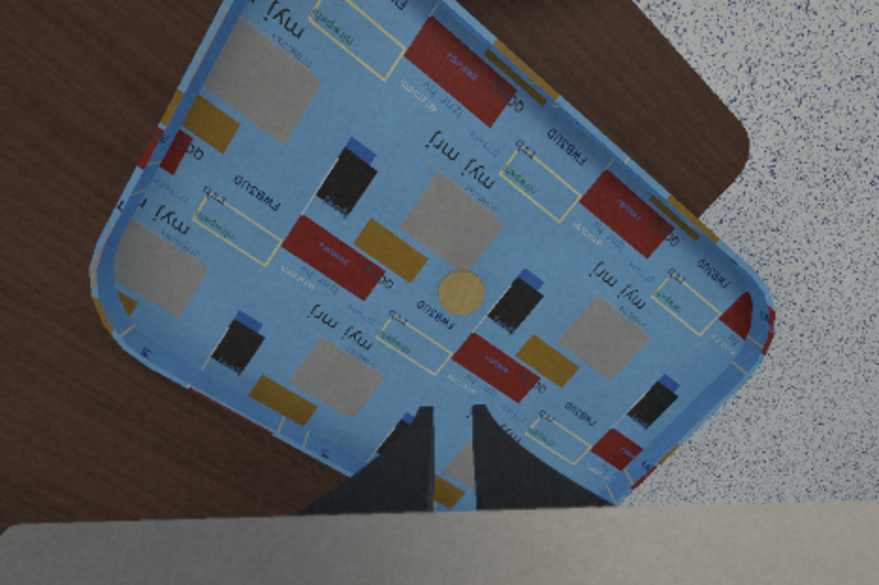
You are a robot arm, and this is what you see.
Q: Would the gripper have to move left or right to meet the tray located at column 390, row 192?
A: Left.
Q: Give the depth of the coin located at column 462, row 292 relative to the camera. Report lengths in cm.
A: It's 24.2 centimeters away.
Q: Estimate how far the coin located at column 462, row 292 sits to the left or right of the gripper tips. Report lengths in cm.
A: About 0.6 centimeters to the right.
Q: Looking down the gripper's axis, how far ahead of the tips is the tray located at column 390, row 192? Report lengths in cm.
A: Roughly 12.1 centimeters ahead of the tips.
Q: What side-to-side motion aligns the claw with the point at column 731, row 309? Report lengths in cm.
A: 12.8 centimeters to the right, more or less.
